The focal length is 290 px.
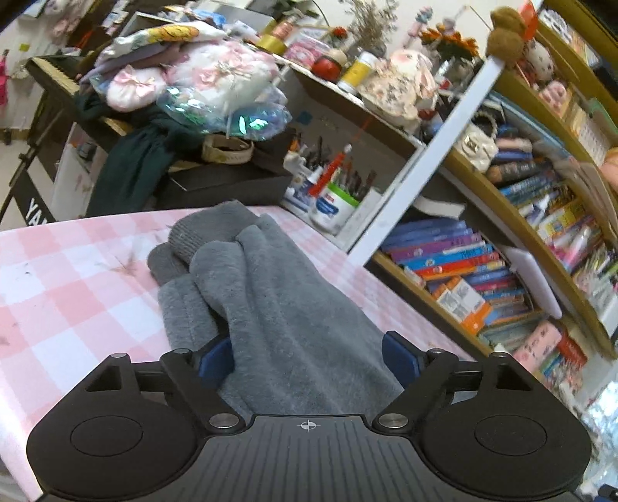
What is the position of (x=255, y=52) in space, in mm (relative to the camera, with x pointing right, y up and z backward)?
(-94, 372, -393)

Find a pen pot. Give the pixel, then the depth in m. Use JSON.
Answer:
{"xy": [331, 208], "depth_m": 0.633}

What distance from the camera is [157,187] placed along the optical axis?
318 millimetres

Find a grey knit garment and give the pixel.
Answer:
[278,293]

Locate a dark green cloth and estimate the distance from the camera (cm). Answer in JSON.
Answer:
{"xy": [131, 162], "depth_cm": 29.4}

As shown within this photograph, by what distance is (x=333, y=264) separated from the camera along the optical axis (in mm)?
476

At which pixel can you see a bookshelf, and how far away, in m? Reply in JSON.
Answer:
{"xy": [482, 266], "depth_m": 0.616}

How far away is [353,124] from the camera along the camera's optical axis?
797 millimetres

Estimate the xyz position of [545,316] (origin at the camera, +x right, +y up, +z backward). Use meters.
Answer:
(0.644, -0.135, -0.589)

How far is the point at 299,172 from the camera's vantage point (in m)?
0.714

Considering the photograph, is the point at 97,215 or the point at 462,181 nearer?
the point at 97,215

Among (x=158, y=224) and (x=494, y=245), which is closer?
(x=158, y=224)

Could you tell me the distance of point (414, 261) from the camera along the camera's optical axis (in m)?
0.644

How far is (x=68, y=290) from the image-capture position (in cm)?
10.9

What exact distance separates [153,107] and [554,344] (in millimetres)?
955

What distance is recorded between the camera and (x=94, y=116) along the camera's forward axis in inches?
11.97

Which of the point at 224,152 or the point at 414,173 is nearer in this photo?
the point at 224,152

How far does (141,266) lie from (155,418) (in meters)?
0.139

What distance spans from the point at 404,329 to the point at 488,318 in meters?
0.317

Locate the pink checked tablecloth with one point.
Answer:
(58, 293)

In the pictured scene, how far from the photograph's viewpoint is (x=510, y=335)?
2.041 feet

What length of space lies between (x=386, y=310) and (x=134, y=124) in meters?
0.473
